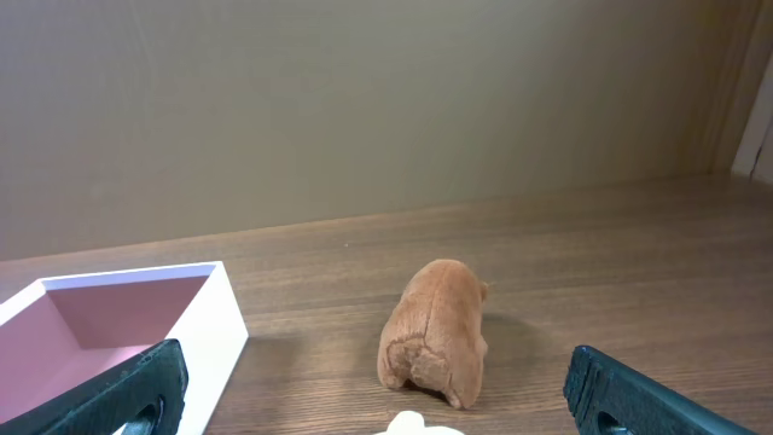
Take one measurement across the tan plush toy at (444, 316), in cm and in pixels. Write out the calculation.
Physical size ≈ 10.0 cm
Opposite edges: (422, 387), (461, 264)
Size in pixels = √((461 - 422)² + (387 - 264)²) = 129 px
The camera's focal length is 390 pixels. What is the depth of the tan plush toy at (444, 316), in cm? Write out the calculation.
Distance from the camera = focal length × physical size / size in pixels = 390 × 10.0 / 129 = 30.2 cm
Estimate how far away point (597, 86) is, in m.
0.56
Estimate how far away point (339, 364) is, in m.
0.35
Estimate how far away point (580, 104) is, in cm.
56.7
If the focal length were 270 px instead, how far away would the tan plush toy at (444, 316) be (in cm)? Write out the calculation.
Distance from the camera = focal length × physical size / size in pixels = 270 × 10.0 / 129 = 20.9 cm
